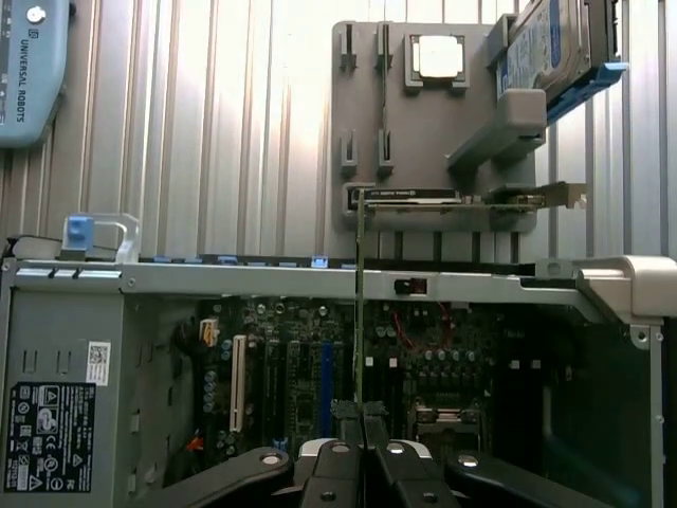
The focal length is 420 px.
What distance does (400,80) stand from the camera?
1.390 ft

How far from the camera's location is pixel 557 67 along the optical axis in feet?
1.027

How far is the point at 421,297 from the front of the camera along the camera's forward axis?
0.821 ft

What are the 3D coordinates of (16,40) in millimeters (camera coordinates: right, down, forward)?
(-303, -206, 389)

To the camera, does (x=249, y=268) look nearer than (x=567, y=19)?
Yes

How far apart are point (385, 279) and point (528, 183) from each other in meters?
0.255

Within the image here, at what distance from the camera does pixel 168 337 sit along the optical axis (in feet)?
1.064

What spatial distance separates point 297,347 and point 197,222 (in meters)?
0.159

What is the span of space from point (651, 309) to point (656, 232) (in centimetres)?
23.5

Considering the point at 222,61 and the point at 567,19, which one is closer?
the point at 567,19

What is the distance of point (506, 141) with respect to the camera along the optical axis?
32.4 centimetres

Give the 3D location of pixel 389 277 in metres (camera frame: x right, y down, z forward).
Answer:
(0.031, 0.011, 0.250)

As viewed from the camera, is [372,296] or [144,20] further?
[144,20]

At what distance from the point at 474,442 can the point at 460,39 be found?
1.299 feet

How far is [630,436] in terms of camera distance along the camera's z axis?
10.71 inches

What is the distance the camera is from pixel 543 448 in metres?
0.391

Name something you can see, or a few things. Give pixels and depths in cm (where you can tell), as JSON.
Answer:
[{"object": "ram", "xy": [360, 316]}, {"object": "grey parts holder", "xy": [424, 138], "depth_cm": 42.1}]

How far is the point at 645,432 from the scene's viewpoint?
0.256 metres
